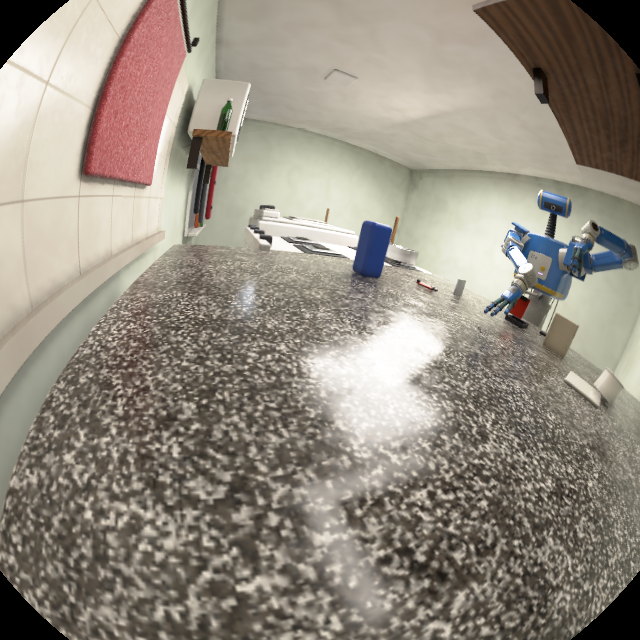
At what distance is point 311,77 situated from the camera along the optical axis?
61.89 inches

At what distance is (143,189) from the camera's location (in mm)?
764

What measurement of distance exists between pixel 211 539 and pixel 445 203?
469.5 centimetres

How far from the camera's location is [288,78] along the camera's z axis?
5.309 ft

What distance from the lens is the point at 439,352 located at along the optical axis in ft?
1.332

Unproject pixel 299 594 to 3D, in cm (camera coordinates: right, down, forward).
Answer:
(-1.2, 15.8, 7.6)

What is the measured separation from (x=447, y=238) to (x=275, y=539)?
442.5cm

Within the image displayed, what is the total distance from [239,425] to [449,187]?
467.5cm

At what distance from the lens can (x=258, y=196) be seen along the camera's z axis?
138.55 inches

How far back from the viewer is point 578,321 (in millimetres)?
1709

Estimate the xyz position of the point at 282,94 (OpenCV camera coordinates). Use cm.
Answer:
(-44.3, -266.1, 200.0)

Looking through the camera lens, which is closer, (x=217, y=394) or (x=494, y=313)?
(x=217, y=394)

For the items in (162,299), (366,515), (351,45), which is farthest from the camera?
(351,45)

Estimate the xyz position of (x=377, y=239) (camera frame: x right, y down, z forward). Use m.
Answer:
(0.195, -0.273, 0.786)

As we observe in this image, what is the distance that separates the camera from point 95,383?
0.572ft

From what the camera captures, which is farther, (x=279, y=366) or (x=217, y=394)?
(x=279, y=366)

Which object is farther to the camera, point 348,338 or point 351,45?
point 351,45

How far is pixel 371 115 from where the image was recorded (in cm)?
225.9

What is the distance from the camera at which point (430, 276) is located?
4.280 feet

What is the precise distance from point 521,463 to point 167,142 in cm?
168.9

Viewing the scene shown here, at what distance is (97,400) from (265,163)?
4.114 metres

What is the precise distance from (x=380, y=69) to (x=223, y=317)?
2.392 metres

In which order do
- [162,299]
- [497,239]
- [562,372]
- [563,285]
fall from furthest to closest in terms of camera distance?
[497,239], [563,285], [562,372], [162,299]
